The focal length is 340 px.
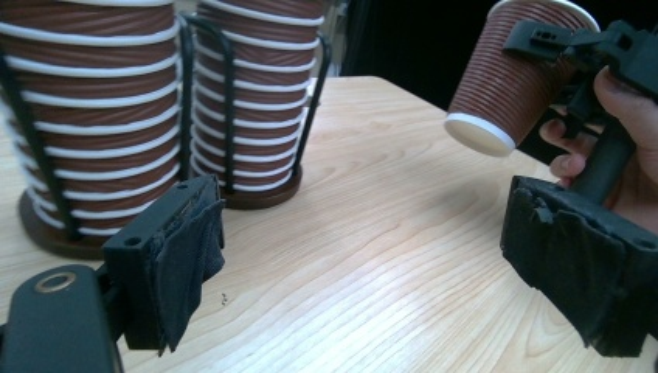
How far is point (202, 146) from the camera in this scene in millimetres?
251

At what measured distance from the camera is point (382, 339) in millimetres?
197

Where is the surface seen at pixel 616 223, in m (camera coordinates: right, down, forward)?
(0.060, 0.008, 0.069)

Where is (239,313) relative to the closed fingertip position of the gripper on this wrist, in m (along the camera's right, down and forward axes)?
(-0.061, 0.067, 0.080)

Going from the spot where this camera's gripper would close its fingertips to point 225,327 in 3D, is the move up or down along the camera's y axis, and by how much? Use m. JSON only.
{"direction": "down", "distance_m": 0.071}

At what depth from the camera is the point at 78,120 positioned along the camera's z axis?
0.16m

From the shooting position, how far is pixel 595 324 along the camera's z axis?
6.8cm

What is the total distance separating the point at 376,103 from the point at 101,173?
439mm

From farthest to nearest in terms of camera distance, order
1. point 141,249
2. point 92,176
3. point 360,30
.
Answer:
point 360,30
point 92,176
point 141,249

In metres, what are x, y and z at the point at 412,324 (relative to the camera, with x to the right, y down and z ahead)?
(0.053, 0.087, 0.210)

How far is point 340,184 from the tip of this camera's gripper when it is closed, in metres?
0.21

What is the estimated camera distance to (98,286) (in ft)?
0.20

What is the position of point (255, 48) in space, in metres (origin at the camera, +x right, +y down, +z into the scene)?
(-0.045, -0.084, 0.207)

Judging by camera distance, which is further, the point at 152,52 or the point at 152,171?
the point at 152,171

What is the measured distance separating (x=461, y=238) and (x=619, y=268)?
0.24m

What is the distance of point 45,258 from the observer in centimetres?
19.4

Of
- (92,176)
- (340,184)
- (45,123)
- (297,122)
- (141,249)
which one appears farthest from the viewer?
(340,184)

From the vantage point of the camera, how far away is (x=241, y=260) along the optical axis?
0.22 meters

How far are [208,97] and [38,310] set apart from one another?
0.641 ft

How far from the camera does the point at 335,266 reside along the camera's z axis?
0.24 metres

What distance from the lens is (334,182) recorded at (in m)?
0.33

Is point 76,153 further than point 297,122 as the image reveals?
No

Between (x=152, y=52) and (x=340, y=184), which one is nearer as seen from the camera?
(x=152, y=52)

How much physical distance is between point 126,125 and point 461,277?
243 mm

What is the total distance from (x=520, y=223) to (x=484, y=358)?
0.501 ft

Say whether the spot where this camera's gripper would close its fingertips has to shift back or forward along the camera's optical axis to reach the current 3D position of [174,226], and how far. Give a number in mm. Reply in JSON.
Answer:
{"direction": "back", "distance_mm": 40}

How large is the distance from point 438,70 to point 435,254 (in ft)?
4.12
